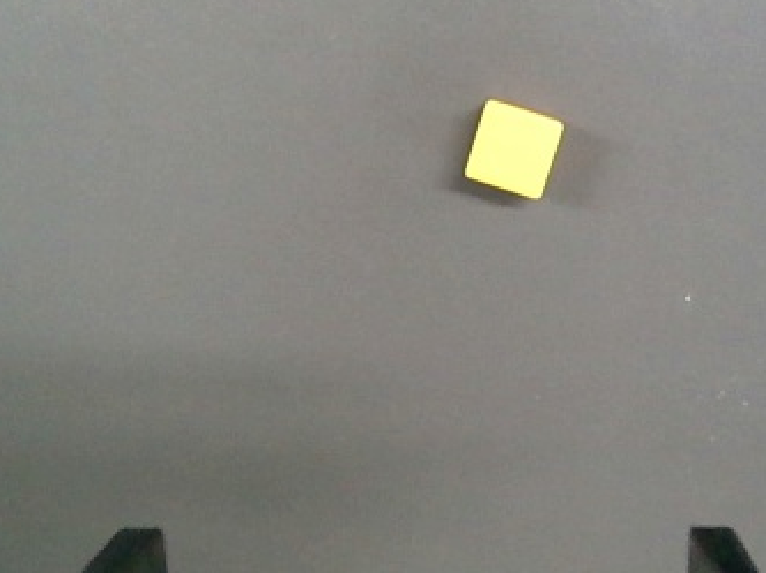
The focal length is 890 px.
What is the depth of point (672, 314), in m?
0.62
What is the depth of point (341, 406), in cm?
63.9
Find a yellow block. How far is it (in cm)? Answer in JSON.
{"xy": [516, 143], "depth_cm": 55.2}
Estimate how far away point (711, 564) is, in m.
0.14
